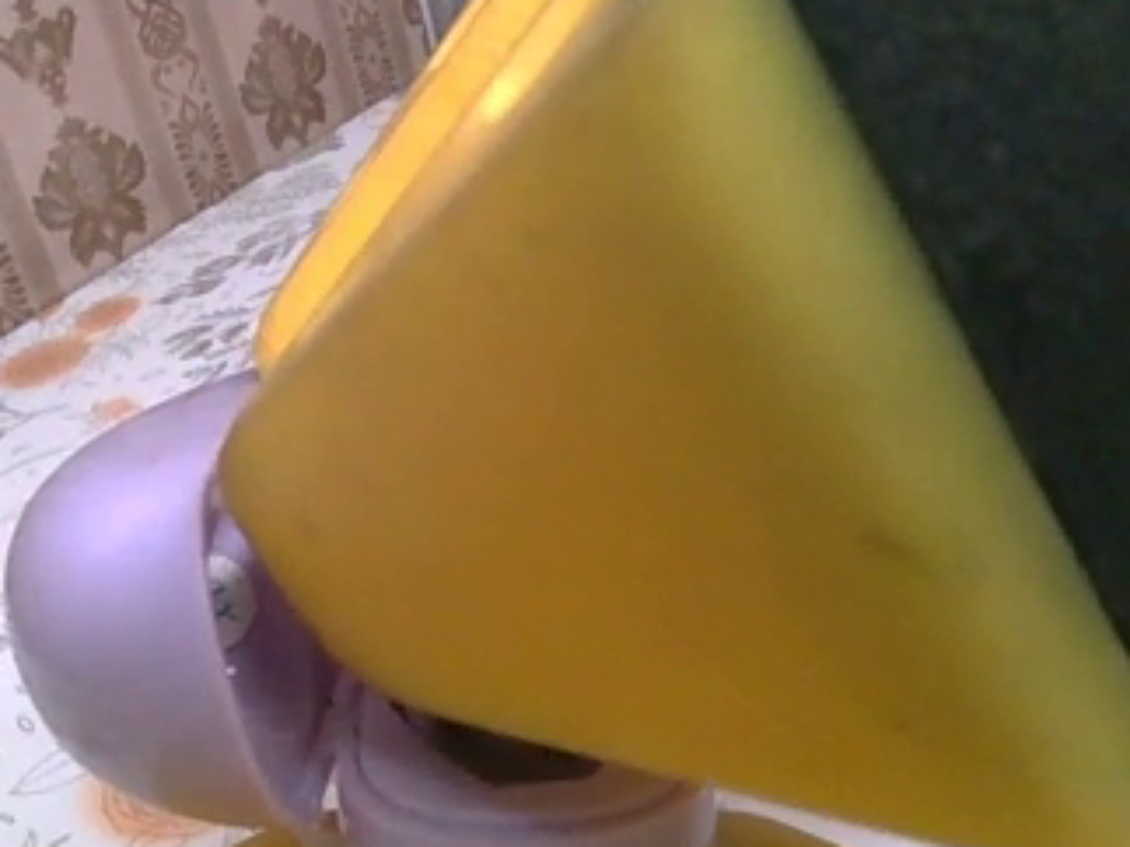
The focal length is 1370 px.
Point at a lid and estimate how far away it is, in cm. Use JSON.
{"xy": [169, 670], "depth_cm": 6.5}
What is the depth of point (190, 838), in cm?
31.9
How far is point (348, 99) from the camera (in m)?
0.80
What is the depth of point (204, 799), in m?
0.07
